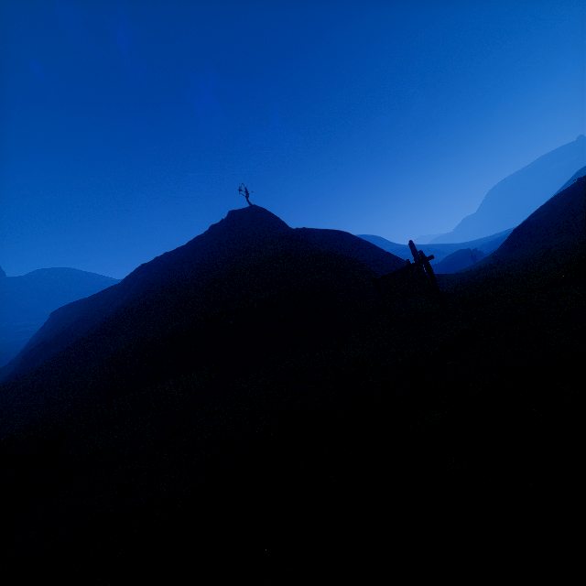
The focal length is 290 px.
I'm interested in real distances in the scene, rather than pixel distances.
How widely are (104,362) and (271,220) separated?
98.1 feet

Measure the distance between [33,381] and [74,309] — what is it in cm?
4414

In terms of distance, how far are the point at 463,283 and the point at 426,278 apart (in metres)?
13.1

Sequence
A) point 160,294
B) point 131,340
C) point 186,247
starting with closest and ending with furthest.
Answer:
point 131,340
point 160,294
point 186,247

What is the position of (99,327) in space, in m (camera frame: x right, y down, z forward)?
(-20.47, 3.63, 30.97)

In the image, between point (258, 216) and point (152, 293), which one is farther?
point (258, 216)

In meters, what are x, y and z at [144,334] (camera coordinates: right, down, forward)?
(-12.01, 3.36, 23.64)

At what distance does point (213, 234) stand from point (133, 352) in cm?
2941

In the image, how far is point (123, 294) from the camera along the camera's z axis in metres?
49.9

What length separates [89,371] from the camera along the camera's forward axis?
20.2 metres

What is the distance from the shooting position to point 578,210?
90.4 ft

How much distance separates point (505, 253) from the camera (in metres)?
37.2

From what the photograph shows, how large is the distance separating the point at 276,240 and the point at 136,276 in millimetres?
32345

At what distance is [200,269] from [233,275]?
1179 cm

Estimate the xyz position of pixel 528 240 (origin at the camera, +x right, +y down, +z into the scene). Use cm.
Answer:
(2698, -603, 3353)

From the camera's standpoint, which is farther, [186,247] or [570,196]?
[186,247]

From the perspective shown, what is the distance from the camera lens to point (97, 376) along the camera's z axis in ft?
55.6

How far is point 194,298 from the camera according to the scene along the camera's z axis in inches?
885

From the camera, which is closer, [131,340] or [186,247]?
[131,340]

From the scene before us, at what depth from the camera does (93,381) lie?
1669cm

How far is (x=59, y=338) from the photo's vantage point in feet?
138

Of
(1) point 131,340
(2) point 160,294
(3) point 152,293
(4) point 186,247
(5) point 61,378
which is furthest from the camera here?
(4) point 186,247

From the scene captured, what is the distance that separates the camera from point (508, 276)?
47.2 feet
